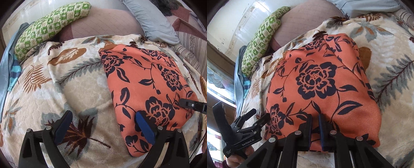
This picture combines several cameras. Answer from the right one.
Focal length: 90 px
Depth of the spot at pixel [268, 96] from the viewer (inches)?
7.7
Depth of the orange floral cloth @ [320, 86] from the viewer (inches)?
5.2
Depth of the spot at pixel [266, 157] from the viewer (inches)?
1.5
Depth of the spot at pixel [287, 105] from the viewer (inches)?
5.9
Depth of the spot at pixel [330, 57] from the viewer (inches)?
5.8
